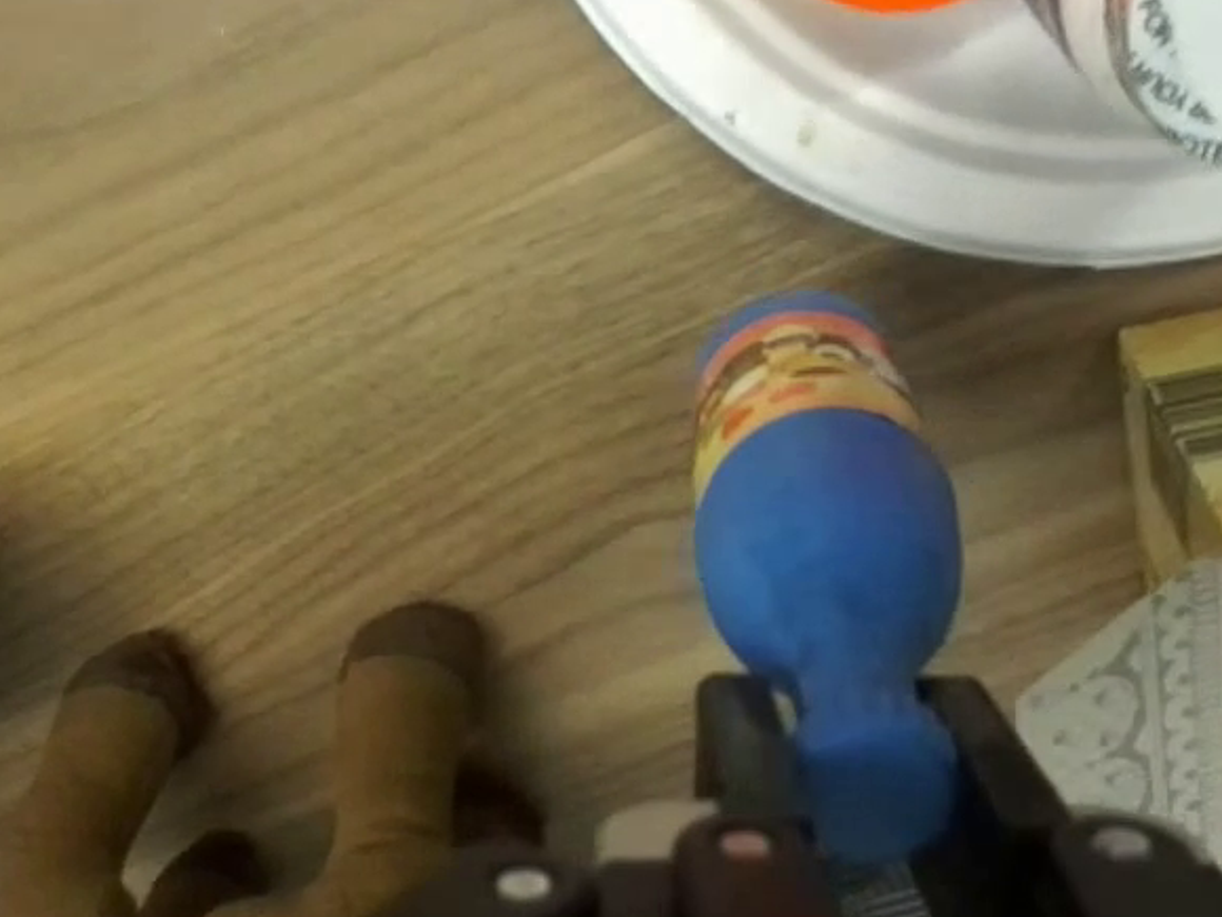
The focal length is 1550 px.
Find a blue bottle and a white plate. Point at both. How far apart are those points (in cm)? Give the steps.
Blue bottle: pixel (826, 536), depth ≈ 17.6 cm
White plate: pixel (921, 121), depth ≈ 26.3 cm
Difference across the image ≈ 7.9 cm
Depth difference = 26.3 − 17.6 = 8.7 cm
Total distance = √(difference across the image² + depth difference²) = √(7.9² + 8.7²) = 11.8 cm
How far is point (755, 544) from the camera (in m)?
0.181
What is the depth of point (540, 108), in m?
0.283
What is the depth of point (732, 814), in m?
0.133
